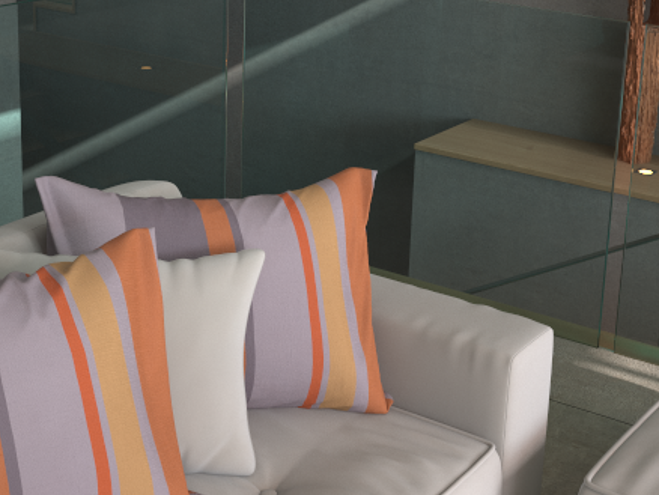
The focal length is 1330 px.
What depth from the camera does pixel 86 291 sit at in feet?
7.19

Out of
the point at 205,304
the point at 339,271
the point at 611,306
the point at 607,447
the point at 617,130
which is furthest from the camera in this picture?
the point at 611,306

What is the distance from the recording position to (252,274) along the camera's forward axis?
8.13ft

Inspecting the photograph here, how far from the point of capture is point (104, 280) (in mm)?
2218

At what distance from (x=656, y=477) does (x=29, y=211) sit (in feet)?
6.67

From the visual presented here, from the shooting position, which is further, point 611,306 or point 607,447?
point 611,306

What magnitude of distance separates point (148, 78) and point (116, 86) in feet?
0.48

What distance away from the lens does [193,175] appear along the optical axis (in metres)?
4.41

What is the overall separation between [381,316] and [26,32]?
150 cm

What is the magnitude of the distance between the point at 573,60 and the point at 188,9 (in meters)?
1.25

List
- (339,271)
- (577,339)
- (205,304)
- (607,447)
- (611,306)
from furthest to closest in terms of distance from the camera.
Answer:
(611,306)
(577,339)
(607,447)
(339,271)
(205,304)

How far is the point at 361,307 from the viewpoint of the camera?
2.68 metres

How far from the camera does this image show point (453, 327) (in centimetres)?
267

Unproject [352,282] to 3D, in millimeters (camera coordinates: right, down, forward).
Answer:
(46, 67, 2663)

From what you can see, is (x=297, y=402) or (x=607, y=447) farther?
(x=607, y=447)

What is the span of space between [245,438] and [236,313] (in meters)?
0.23

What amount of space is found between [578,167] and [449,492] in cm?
162

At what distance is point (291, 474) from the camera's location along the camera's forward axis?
8.18 ft

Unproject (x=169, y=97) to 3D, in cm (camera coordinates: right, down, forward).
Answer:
(-51, -48, 421)

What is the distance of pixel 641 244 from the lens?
379 cm

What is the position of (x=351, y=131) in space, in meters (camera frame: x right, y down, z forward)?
(0.07, -0.37, 4.25)

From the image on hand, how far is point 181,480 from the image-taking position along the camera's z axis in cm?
227

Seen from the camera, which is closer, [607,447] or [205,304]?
[205,304]
